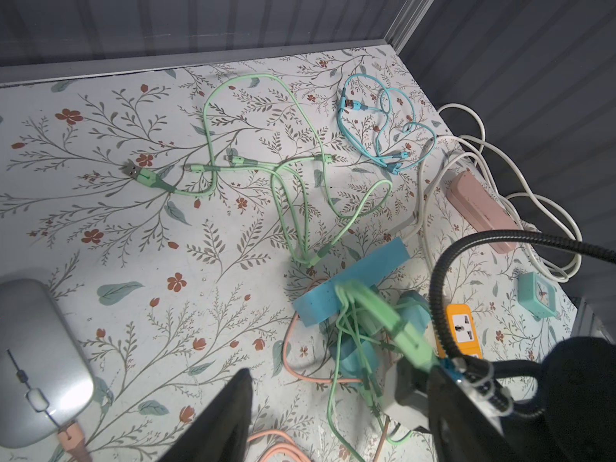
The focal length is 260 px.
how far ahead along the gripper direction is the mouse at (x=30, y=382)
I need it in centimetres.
5.3
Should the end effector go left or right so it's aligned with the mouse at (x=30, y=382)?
left
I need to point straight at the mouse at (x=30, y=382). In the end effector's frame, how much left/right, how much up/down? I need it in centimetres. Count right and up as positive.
[-21.2, -7.9]
